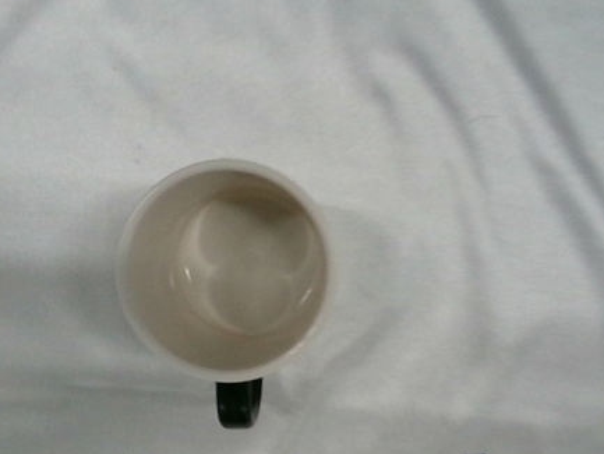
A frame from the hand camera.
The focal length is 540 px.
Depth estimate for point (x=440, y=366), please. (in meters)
0.311
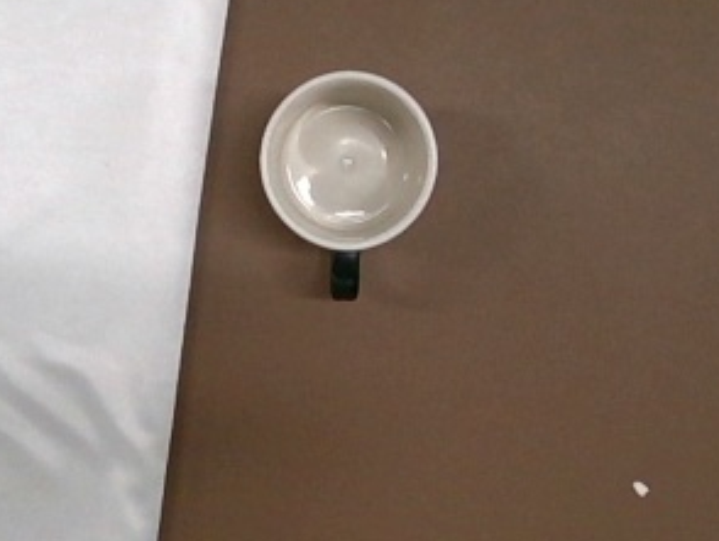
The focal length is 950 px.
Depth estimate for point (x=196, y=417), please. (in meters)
0.609
